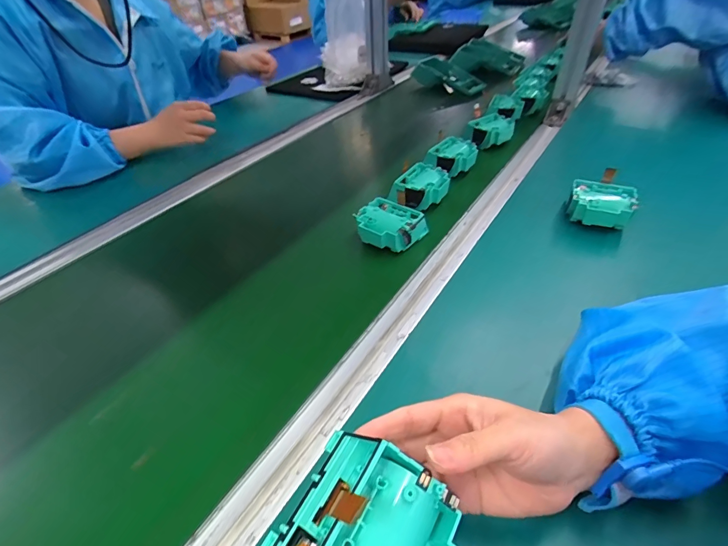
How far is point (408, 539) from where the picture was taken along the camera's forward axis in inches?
7.31

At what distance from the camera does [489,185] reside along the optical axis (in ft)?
2.01

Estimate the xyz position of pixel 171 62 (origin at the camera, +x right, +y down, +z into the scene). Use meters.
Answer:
(-0.443, -0.484, 0.895)

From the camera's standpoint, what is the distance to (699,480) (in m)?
0.25

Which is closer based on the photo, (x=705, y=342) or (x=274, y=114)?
(x=705, y=342)

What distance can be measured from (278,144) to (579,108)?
64.4cm

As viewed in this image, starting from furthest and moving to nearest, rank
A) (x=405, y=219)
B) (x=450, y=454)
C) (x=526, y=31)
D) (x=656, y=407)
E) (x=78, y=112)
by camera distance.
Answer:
(x=526, y=31) > (x=78, y=112) > (x=405, y=219) > (x=656, y=407) > (x=450, y=454)

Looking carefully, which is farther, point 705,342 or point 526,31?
point 526,31

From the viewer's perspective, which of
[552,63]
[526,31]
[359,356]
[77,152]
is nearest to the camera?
[359,356]

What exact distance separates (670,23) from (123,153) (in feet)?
3.59

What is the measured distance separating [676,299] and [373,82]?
34.31 inches

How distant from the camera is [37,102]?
0.66 metres

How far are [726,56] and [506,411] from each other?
916 millimetres

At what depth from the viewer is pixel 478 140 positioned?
714 millimetres

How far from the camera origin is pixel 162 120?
715 mm

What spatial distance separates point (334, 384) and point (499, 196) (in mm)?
399

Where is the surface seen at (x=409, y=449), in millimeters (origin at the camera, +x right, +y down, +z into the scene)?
(29, 111, 244)

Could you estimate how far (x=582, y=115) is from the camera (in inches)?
32.49

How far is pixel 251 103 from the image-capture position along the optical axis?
3.377ft

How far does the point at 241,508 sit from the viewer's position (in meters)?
0.28

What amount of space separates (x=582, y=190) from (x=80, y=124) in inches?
31.44

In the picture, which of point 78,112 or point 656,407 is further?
point 78,112

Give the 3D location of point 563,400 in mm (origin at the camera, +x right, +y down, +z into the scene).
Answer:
(151, 96, 293)
